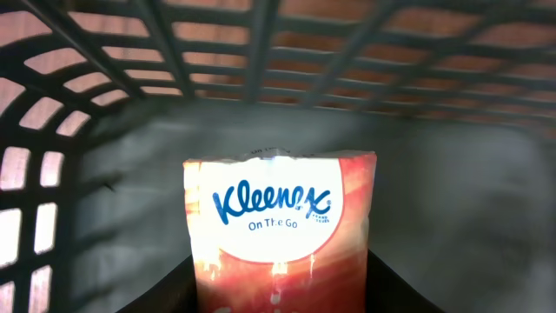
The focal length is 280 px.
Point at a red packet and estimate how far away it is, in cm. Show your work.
Position in the image: (279, 207)
Opposite edges: (189, 232), (367, 232)
Apparent size = 367 - 189 = 178 px
Real size ~ 4.6 cm
Depth = focal length * real size / apparent size = 280 * 4.6 / 178 = 7.2 cm
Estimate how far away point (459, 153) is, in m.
0.220
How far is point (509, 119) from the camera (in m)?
0.196
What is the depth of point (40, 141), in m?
0.142
